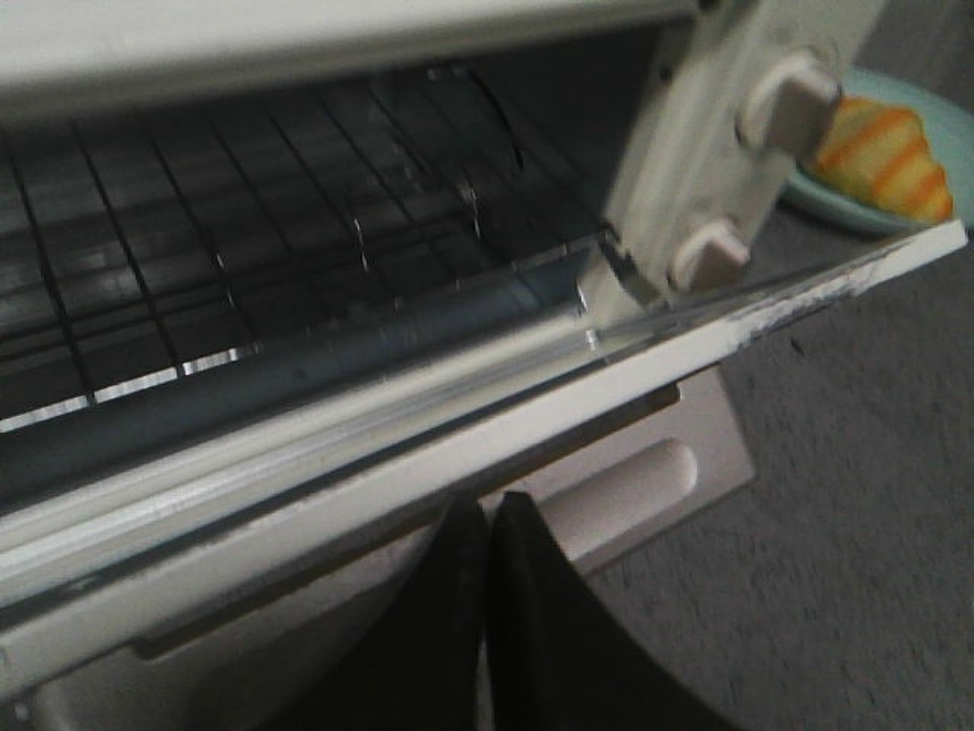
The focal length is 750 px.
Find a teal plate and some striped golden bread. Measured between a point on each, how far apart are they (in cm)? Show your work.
Teal plate: at (948, 125), depth ≈ 53.4 cm
Striped golden bread: at (874, 153), depth ≈ 45.8 cm
Difference across the image ≈ 9.9 cm
Depth difference = 53.4 − 45.8 = 7.6 cm
Total distance = √(difference across the image² + depth difference²) = √(9.9² + 7.6²) = 12.5 cm
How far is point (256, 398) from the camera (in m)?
0.287
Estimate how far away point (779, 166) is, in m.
0.281
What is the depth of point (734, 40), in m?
0.224
